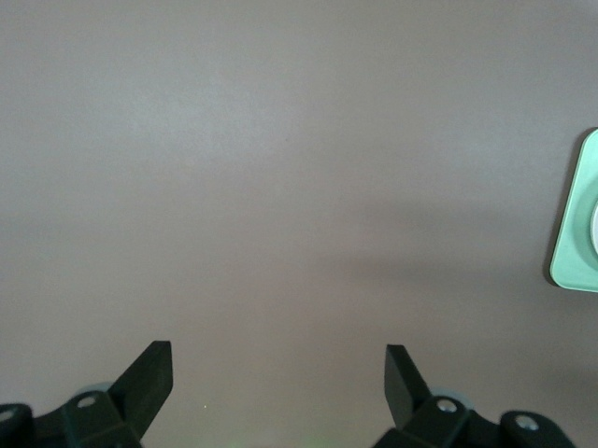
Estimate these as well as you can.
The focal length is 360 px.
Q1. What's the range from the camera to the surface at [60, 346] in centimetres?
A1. 66.8cm or so.

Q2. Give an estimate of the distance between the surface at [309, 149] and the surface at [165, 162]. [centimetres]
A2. Approximately 24.0cm.

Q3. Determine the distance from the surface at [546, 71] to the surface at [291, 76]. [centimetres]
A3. Just about 39.4cm.

